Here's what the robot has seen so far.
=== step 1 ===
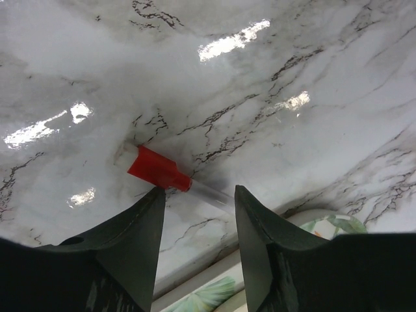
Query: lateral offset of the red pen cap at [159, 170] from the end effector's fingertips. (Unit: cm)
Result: Left: 2 cm.
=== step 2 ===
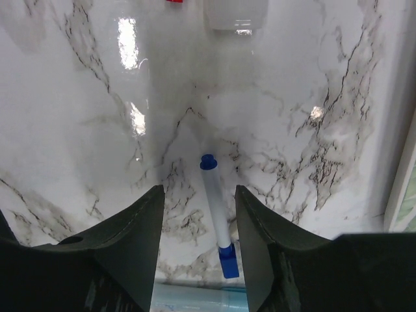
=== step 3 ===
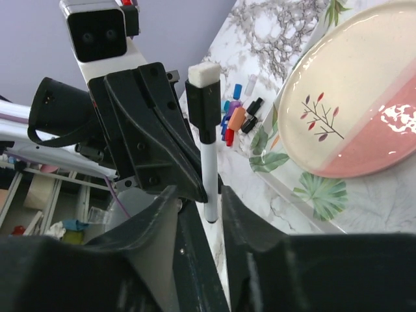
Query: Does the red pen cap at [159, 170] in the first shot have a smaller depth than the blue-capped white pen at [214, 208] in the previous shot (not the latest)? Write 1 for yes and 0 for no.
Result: 1
